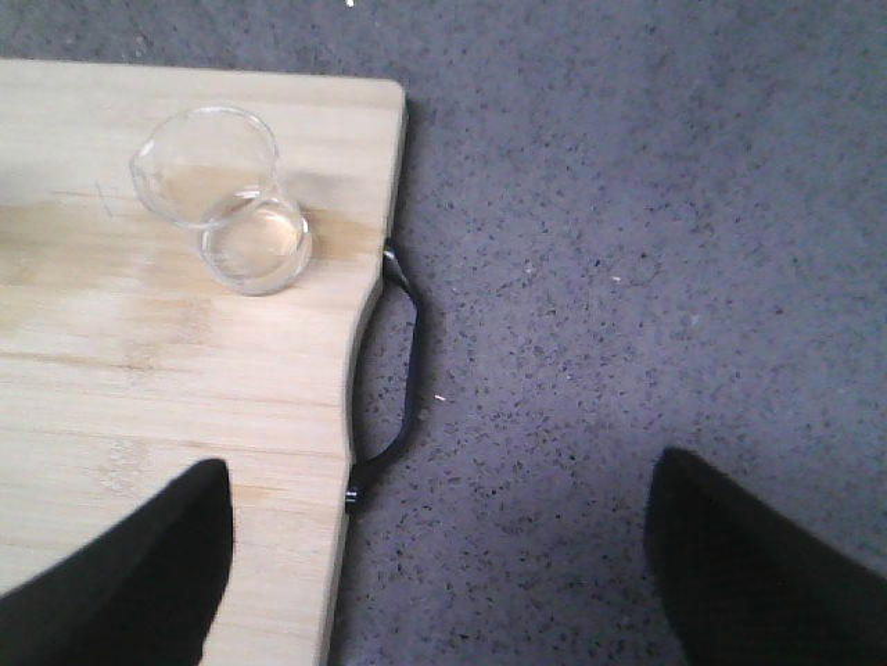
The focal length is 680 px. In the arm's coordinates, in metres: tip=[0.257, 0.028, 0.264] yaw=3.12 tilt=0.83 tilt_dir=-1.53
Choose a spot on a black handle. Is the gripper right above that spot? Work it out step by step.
Black handle: pixel (365, 471)
Where the gripper would land: (481, 585)
Error right in the image: about -0.041 m
Error up in the image: about 0.040 m
Image right, in the arm's axes = (cos(yaw), sin(yaw)) = (cos(3.12), sin(3.12)) = (-1.000, 0.022)
Image up, in the arm's axes = (-sin(yaw), cos(yaw)) = (-0.022, -1.000)
Move = error right * image right + error up * image up = -0.041 * (-1.000, 0.022) + 0.040 * (-0.022, -1.000) = (0.040, -0.041) m
Target = tip + move = (0.257, 0.028) + (0.040, -0.041) = (0.297, -0.013) m
Distance to move = sqrt(0.040^2 + (-0.041)^2) = 0.057 m
Lined up (within 0.02 m)? 0.057 >= 0.02, so no
